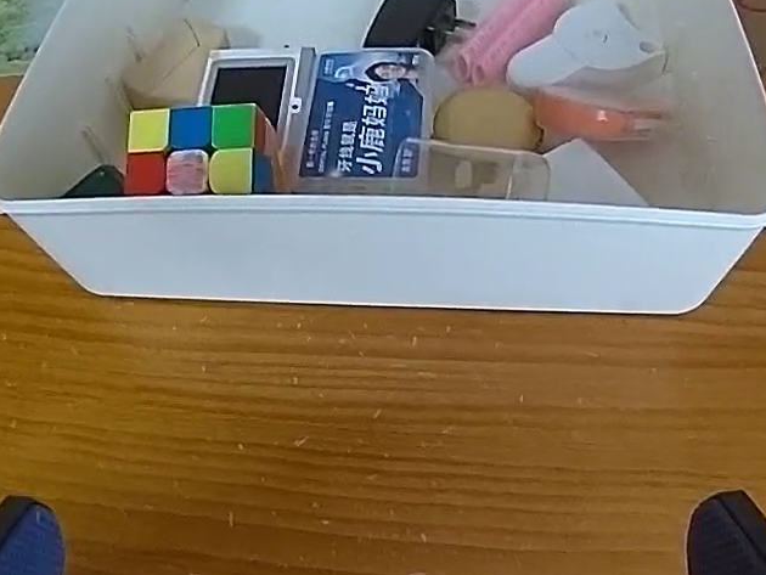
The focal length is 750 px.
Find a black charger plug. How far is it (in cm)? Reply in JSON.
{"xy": [414, 16], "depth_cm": 37.9}
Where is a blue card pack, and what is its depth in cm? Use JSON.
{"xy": [365, 131], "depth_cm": 32.9}
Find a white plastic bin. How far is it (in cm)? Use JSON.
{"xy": [393, 253], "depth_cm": 27.6}
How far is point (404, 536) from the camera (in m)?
0.274
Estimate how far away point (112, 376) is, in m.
0.318
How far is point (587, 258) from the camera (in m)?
0.267
